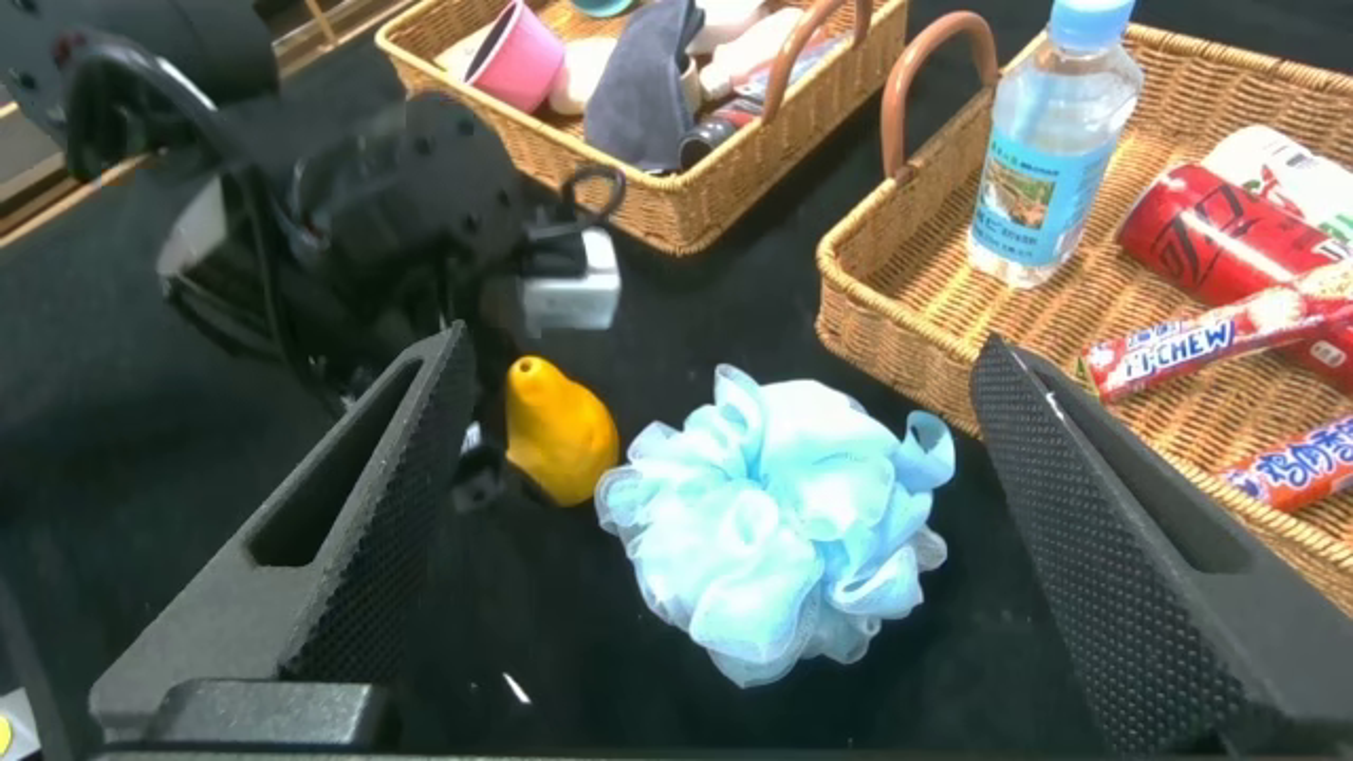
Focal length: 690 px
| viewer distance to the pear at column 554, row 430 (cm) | 36.7 |
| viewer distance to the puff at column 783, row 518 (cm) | 28.3 |
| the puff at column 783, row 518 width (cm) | 12.4 |
